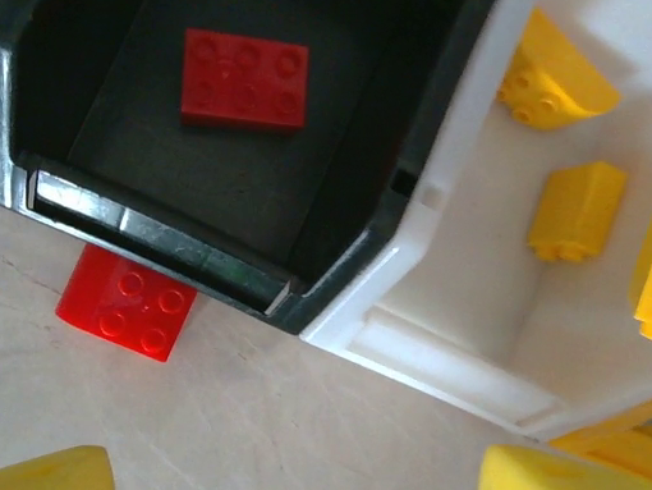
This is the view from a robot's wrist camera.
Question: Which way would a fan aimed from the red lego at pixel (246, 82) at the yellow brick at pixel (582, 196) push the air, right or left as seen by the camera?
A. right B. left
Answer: A

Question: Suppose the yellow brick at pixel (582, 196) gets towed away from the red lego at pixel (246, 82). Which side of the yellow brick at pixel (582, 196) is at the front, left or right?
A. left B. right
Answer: B

